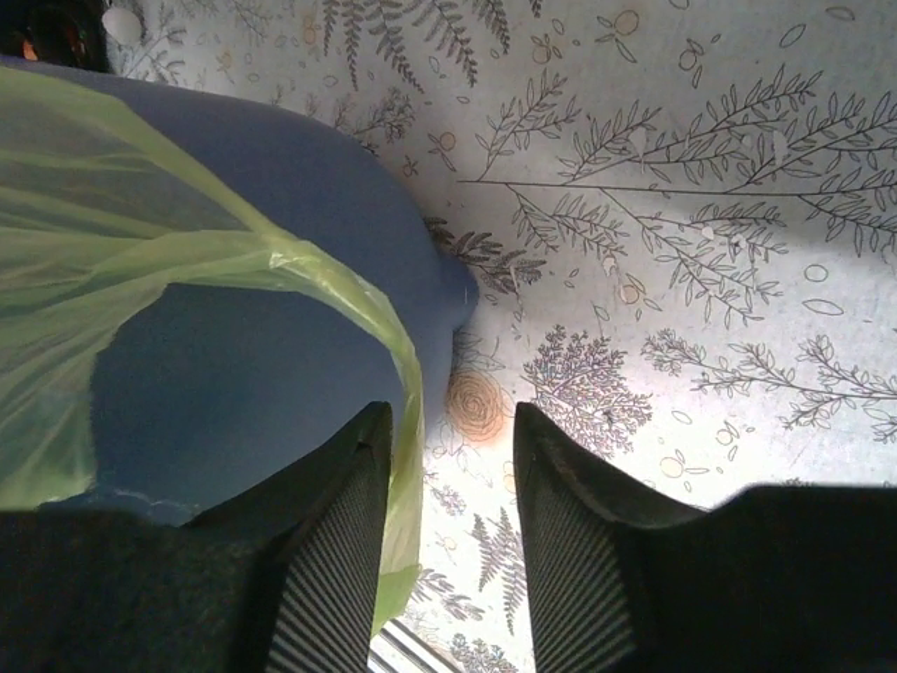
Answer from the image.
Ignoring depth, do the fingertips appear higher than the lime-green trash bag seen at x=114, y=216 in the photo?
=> No.
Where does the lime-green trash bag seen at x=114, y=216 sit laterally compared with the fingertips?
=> 63mm left, roughly.
